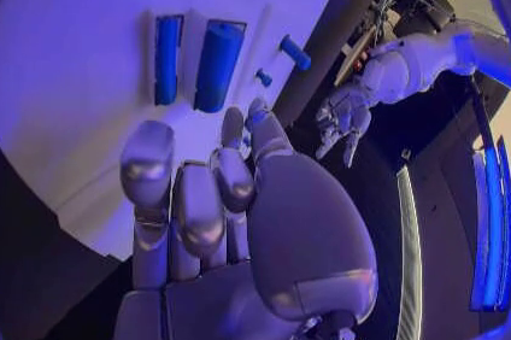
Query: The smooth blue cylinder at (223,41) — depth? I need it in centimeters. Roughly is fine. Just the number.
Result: 10
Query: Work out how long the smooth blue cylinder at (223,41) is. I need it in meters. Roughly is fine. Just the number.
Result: 0.06
